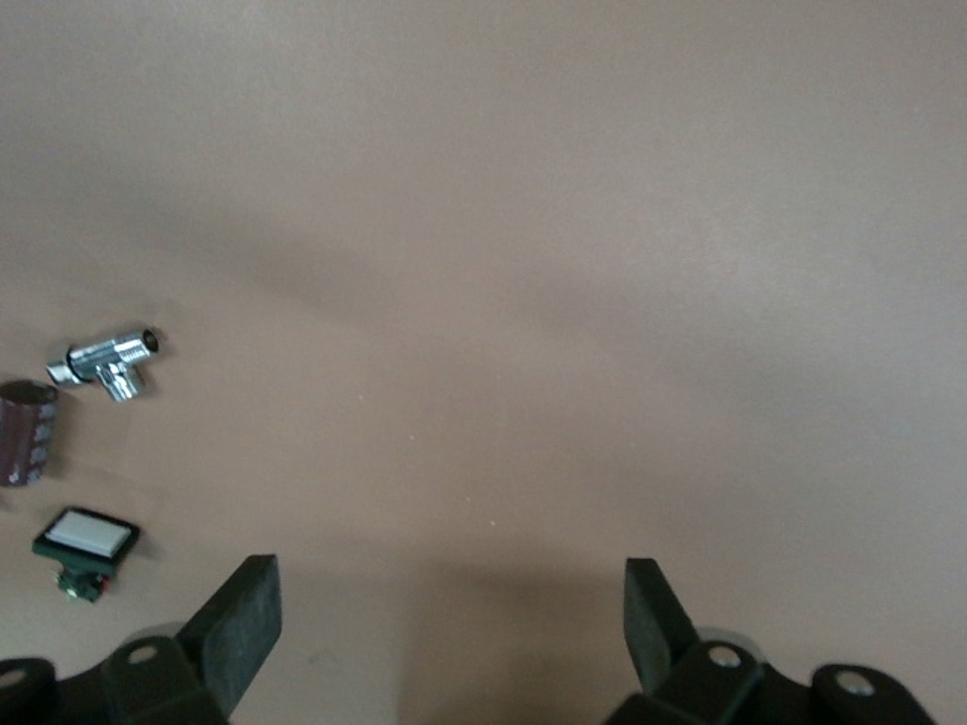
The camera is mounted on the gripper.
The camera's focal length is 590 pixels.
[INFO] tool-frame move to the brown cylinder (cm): left 26.2 / up 2.6 / forward 18.2
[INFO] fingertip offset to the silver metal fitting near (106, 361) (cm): left 21.3 / up 5.1 / forward 17.9
